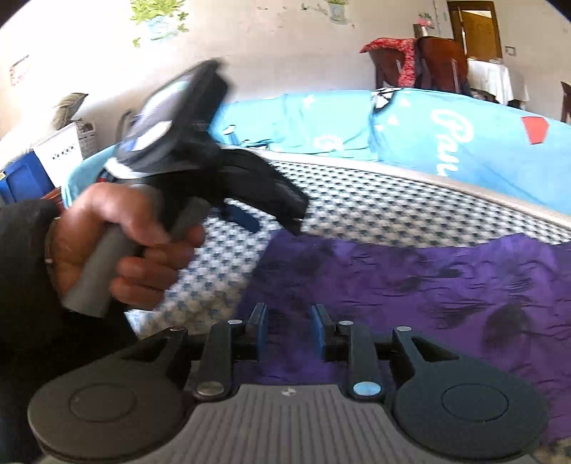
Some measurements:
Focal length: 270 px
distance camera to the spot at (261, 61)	50.6 inches
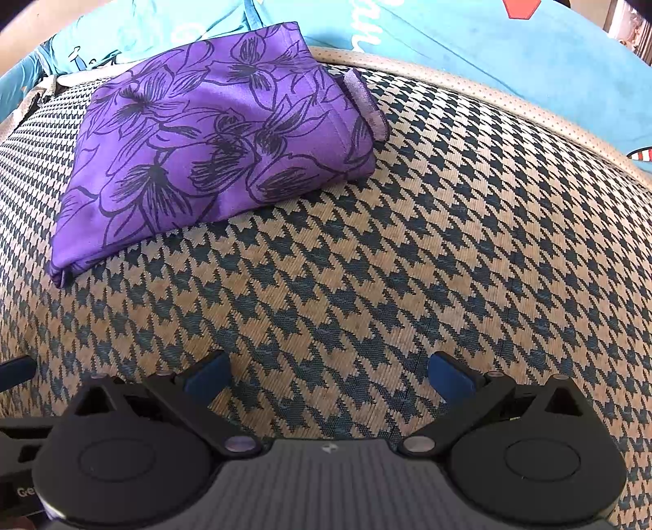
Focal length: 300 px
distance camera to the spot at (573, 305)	6.2 inches
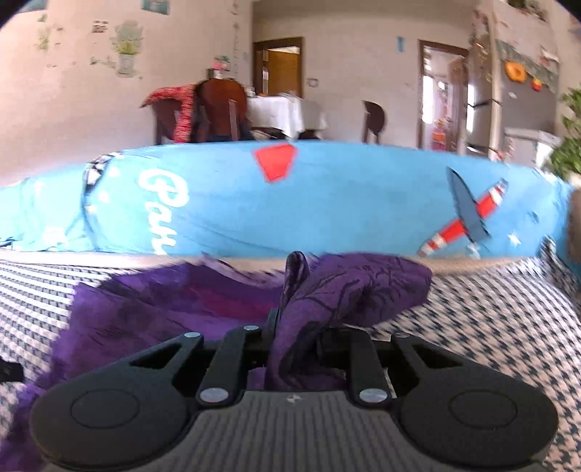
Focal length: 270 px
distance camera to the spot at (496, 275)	13.0 inches
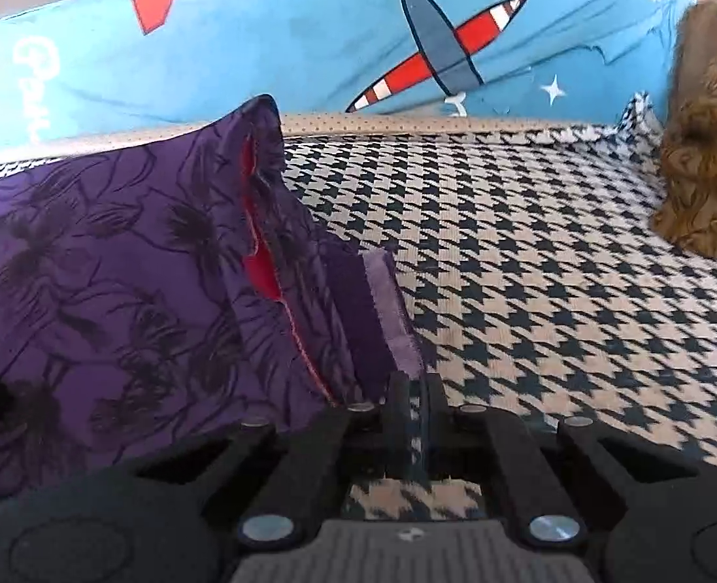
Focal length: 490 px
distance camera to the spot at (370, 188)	14.0 inches
